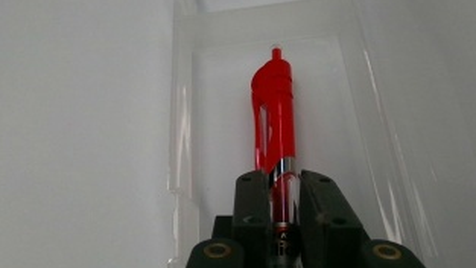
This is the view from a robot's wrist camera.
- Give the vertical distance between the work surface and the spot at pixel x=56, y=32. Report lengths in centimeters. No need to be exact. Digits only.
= 0
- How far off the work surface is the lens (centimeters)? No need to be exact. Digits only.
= 12
